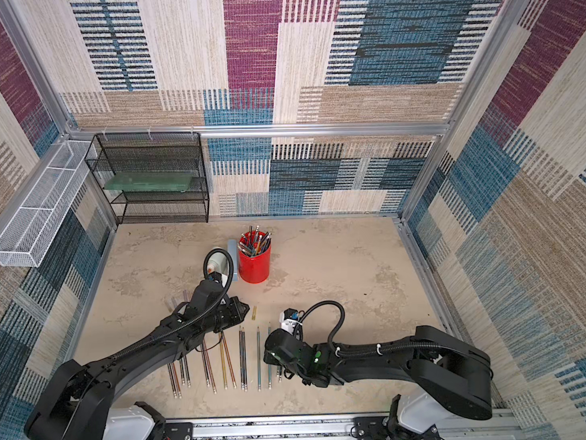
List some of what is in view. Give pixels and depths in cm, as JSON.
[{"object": "red striped pencil", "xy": [177, 385], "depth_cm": 83.1}, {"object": "dark blue pencil clear cap", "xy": [239, 329], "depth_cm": 93.4}, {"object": "red pencil holder cup", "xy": [254, 246], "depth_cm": 96.0}]
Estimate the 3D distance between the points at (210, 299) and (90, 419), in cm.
30.7
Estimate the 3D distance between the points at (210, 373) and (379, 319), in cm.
54.6
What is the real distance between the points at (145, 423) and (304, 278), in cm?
64.2
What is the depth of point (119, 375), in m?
0.467
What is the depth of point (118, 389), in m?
0.456
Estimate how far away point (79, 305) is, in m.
1.026
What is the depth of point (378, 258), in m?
1.104
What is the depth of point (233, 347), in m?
0.892
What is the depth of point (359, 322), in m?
0.949
